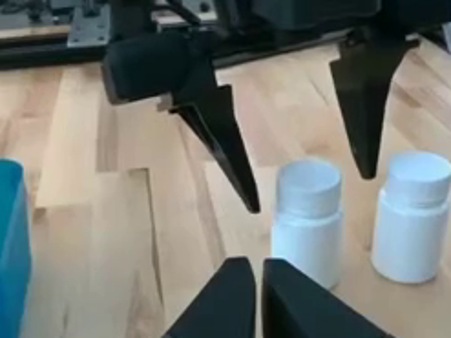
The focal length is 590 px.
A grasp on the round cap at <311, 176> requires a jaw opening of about 3 cm.
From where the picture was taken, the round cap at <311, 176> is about 33 cm away.
